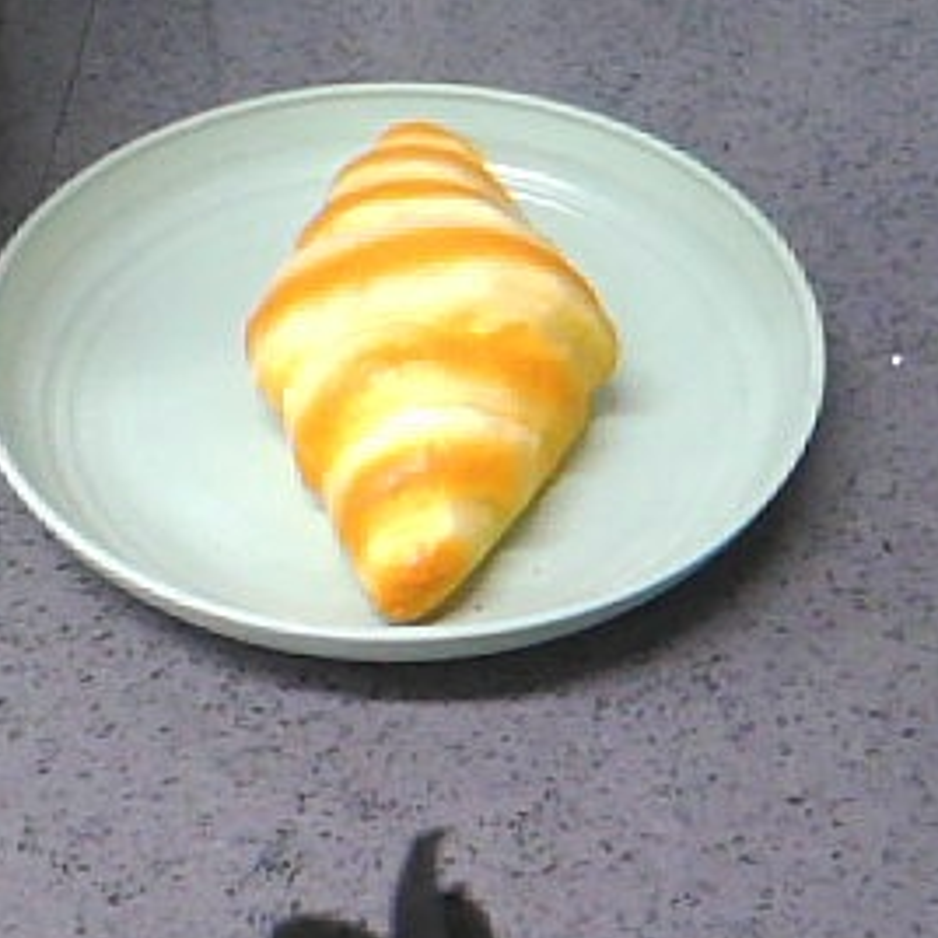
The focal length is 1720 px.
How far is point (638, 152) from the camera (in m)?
0.444
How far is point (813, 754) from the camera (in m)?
0.349
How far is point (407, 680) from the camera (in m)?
0.363
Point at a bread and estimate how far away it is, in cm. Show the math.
Position in the image: (435, 351)
Edges: (298, 466), (555, 250)
Size in the image = √((555 − 298)² + (466 − 250)²) = 336 px
True size ≈ 7.4 cm
Distance = focal length × true size ÷ size in the image = 1720 × 7.4 ÷ 336 = 37.9 cm
